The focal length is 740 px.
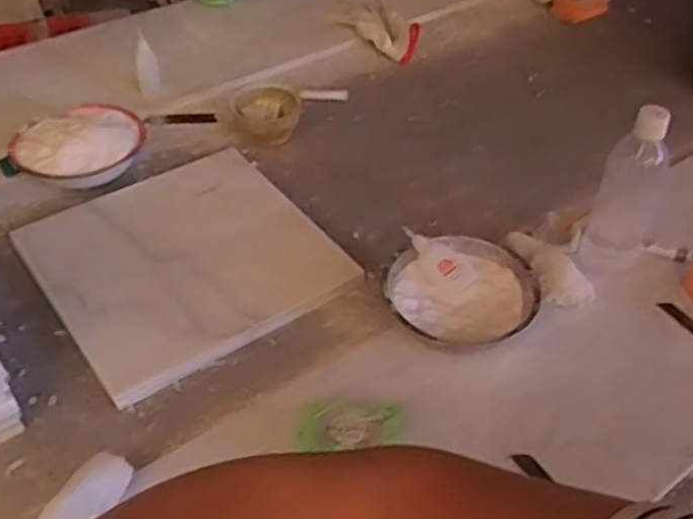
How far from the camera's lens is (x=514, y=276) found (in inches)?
31.70

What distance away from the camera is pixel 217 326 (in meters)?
0.802

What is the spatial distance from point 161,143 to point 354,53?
1.248 ft

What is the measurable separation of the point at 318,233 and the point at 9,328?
358mm

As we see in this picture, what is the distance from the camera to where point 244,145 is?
3.500 feet

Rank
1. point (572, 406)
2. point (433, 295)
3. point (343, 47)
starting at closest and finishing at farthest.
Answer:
point (572, 406), point (433, 295), point (343, 47)

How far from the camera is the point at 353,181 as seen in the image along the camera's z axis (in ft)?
3.475

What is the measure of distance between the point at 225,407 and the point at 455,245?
12.18 inches

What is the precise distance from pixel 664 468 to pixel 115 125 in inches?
30.67

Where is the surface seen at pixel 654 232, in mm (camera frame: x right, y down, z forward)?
(371, -33, 878)

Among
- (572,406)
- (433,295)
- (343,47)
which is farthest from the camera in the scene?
(343,47)

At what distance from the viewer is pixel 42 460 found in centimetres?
69.2

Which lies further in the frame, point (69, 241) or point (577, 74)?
point (577, 74)

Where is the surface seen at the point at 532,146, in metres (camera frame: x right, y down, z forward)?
(0.340, -0.205, 1.344)

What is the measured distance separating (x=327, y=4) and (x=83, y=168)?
612 millimetres

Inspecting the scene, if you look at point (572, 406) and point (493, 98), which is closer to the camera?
point (572, 406)

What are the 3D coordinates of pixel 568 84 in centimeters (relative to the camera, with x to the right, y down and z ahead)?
(39.5, -31.0, 131.3)

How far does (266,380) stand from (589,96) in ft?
2.740

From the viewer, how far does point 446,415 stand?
0.722 meters

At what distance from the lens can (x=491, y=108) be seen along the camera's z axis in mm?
1313

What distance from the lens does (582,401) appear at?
0.727 m

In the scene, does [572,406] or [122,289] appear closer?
[572,406]

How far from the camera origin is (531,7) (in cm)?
134.8
